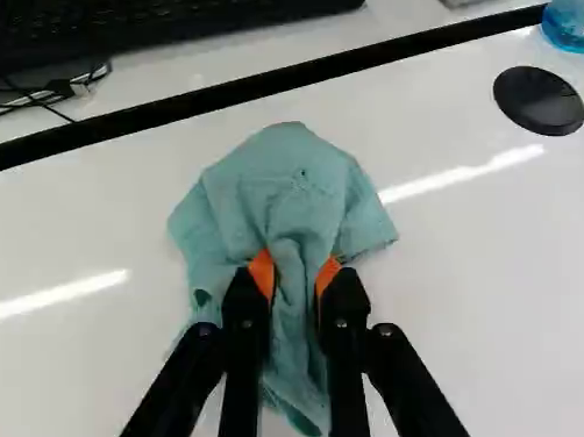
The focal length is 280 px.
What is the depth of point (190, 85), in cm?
27.8
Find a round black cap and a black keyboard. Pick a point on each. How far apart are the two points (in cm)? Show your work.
Round black cap: pixel (535, 98), depth: about 27.2 cm
Black keyboard: pixel (0, 36), depth: about 26.7 cm
Gap in the image plane: about 53.9 cm
Depth gap = 27.2 - 26.7 = 0.5 cm
Total distance = sqrt(gap in the image plane^2 + depth gap^2) = sqrt(53.9^2 + 0.5^2) = 53.9 cm
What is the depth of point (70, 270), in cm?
21.2
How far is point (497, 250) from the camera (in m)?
0.216
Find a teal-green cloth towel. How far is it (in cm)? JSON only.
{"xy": [287, 193], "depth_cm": 14.4}
